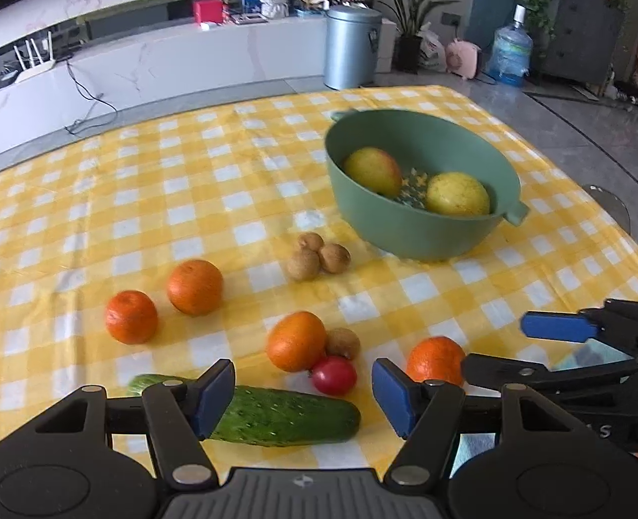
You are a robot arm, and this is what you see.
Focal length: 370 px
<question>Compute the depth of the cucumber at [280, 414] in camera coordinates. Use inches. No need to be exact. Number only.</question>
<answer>8</answer>
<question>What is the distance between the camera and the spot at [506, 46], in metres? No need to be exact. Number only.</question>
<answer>1.93</answer>
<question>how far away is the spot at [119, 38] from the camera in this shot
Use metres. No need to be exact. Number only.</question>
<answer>1.38</answer>
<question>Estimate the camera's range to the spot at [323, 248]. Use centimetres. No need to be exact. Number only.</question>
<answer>33</answer>
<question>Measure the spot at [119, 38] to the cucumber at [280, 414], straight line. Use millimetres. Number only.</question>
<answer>1900</answer>
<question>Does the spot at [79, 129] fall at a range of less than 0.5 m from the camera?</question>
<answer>no</answer>
